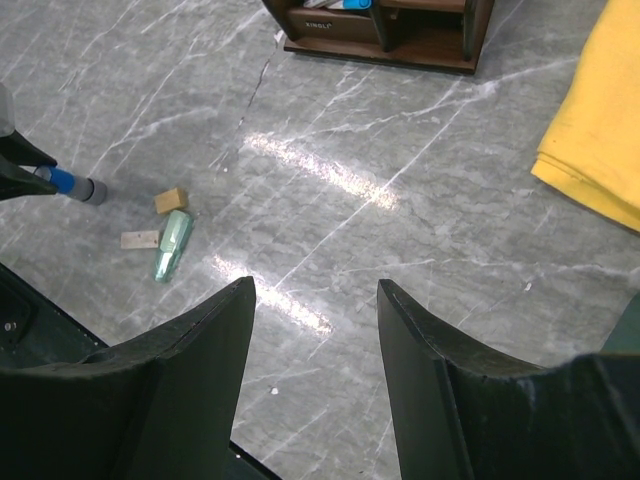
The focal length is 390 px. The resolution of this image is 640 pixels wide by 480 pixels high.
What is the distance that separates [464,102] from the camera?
371 mm

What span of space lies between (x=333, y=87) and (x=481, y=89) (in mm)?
147

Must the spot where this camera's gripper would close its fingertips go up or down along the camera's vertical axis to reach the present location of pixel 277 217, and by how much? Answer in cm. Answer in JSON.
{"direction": "up", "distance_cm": 4.0}

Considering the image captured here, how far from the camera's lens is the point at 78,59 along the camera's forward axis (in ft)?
1.740

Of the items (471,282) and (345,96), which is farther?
(345,96)

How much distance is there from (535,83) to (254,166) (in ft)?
0.942

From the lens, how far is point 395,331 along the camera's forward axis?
4.15 inches

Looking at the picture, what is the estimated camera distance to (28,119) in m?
0.551

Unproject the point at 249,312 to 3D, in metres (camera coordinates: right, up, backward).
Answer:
(-0.027, -0.026, -0.138)

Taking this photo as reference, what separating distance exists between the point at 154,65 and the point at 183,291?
0.935 ft

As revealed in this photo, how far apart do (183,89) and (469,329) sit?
1.367ft

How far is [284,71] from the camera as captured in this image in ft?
1.417

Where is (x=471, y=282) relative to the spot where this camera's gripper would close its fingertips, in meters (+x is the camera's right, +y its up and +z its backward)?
(0.136, -0.022, -0.206)

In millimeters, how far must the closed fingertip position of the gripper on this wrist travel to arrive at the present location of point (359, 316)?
244

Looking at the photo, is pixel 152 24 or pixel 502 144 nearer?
pixel 502 144

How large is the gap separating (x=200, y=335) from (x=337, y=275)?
1.009 ft

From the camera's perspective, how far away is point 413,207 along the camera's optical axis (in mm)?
377

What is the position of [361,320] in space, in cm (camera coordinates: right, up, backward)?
(3.3, -8.0, -38.3)

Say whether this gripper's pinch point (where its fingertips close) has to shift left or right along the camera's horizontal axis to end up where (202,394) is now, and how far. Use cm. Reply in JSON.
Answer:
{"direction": "left", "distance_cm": 2.3}

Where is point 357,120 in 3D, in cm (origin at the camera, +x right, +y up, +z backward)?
(3.1, 12.0, -40.1)

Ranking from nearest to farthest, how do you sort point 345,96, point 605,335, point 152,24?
point 605,335
point 345,96
point 152,24

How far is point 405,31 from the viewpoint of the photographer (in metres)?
0.373

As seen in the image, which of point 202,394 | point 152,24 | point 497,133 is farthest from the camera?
point 152,24

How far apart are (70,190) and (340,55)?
0.341m

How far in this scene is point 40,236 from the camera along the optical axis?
52.5 centimetres

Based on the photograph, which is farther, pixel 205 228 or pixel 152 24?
pixel 152 24

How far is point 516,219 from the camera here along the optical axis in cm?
34.8
